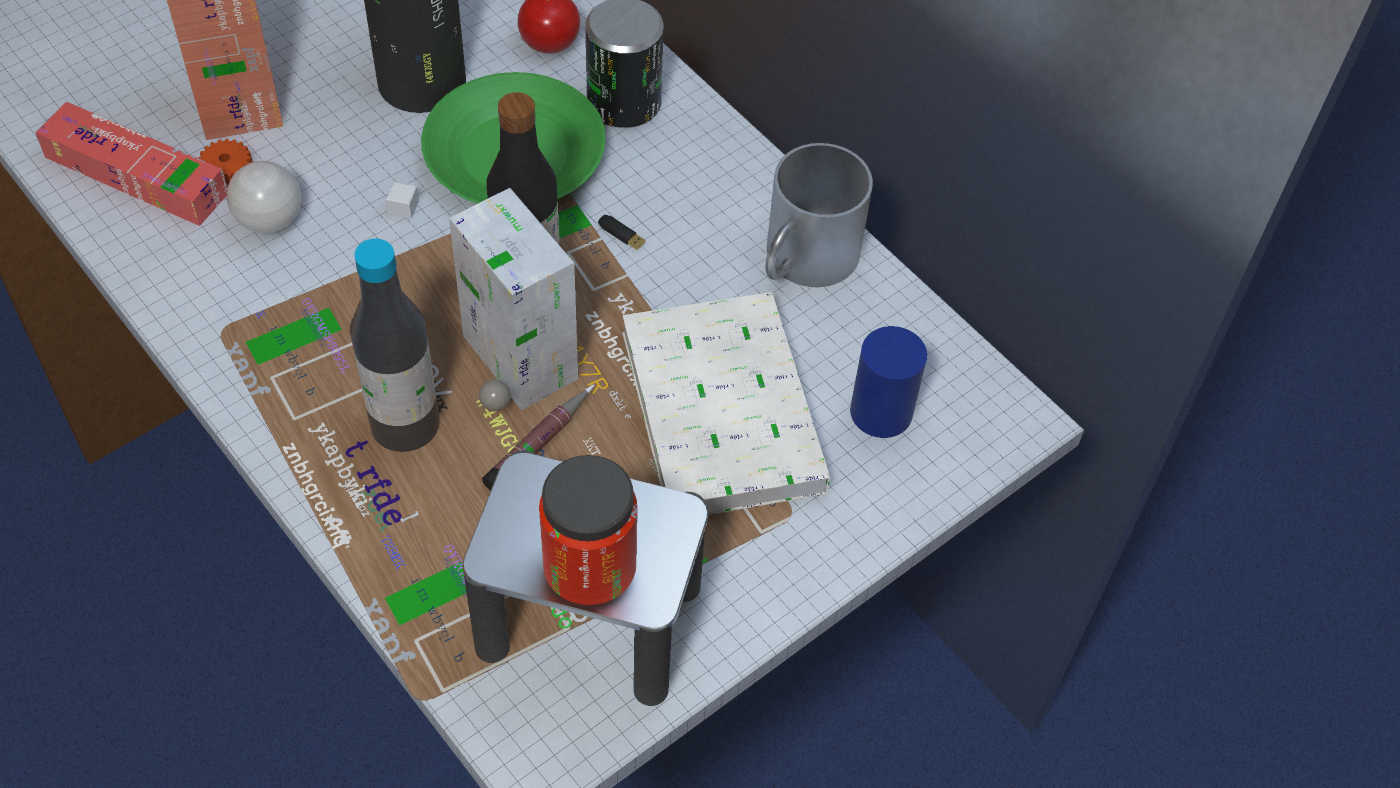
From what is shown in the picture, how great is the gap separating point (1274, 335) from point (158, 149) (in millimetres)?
1735

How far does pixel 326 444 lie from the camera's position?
1508mm

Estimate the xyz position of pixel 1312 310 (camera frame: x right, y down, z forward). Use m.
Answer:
(0.945, -0.129, 2.712)

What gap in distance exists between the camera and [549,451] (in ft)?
4.96

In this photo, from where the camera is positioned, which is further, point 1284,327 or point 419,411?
point 1284,327

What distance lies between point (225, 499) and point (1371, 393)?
66.17 inches

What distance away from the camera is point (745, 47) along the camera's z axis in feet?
6.49

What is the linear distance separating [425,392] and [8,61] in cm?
63.9

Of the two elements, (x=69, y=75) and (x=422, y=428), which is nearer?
(x=422, y=428)

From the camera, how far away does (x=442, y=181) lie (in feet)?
5.42

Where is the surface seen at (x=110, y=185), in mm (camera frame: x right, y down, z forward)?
(-557, -197, 1662)

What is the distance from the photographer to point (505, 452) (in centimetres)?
151.0

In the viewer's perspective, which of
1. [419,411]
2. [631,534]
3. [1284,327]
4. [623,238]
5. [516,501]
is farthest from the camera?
[1284,327]

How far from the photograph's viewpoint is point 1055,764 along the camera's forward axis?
2.27 metres

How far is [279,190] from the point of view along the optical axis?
1.59m

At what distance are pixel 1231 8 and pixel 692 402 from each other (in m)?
0.54

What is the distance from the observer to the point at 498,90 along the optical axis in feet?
5.68
